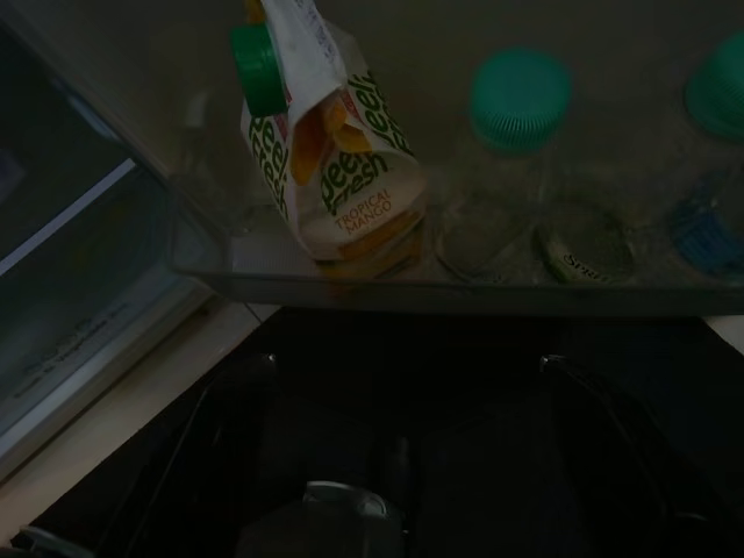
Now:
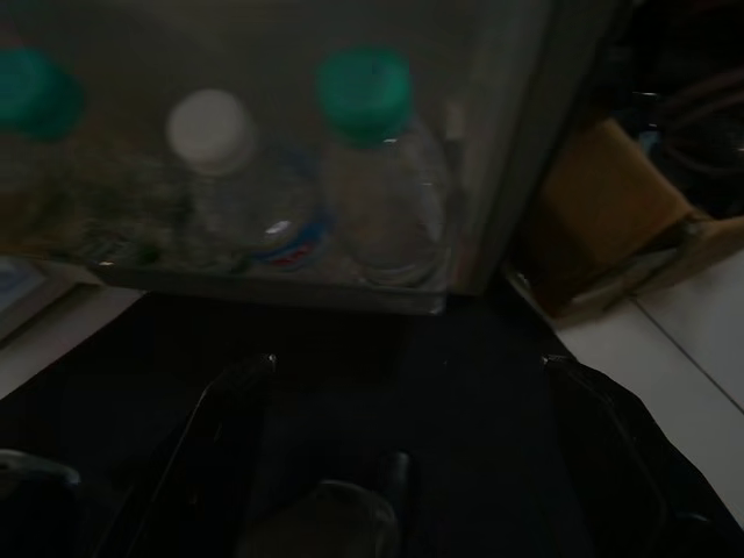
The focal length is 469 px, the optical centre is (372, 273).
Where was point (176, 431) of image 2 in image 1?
on the gripper
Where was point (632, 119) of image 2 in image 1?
out of view
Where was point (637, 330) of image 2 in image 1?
out of view
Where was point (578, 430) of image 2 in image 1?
on the gripper
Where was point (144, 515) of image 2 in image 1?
on the gripper
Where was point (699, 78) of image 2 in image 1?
out of view
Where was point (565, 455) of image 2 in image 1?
on the gripper
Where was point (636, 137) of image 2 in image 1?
out of view
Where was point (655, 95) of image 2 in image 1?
out of view
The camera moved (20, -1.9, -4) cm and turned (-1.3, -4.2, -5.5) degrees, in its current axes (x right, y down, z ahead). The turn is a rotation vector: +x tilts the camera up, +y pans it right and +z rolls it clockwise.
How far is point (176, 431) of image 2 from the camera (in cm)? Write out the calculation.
In image 1: it moves with the camera, so can't triangulate
Estimated depth: about 7.4 cm
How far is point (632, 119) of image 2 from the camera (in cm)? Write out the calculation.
In image 1: out of view, so can't triangulate
Estimated depth: about 35.3 cm
